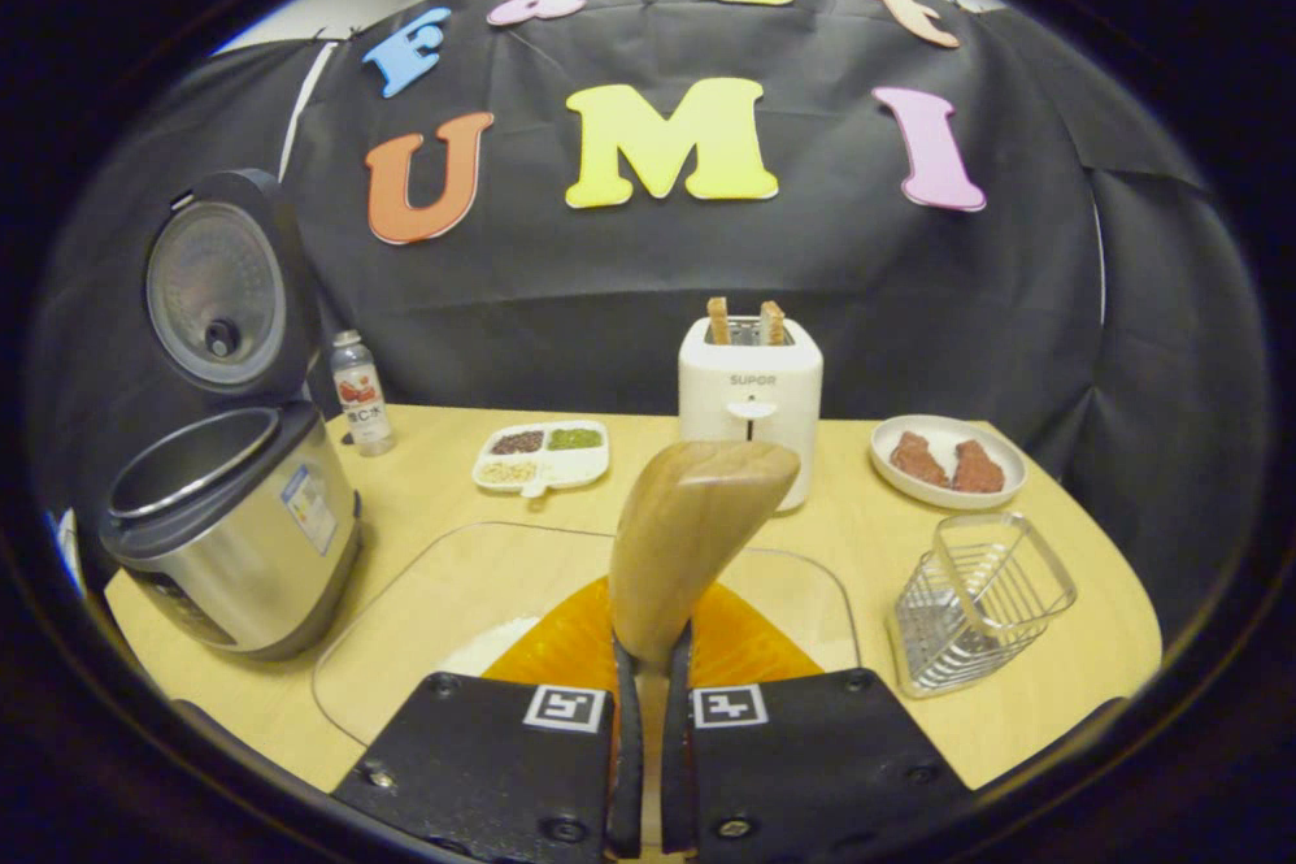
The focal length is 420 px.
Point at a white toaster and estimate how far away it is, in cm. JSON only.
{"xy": [749, 386], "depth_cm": 32.5}
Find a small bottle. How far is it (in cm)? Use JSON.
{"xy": [352, 357], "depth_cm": 44.7}
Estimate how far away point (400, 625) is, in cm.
23.1
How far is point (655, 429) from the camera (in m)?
0.576
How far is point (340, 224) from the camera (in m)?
0.586
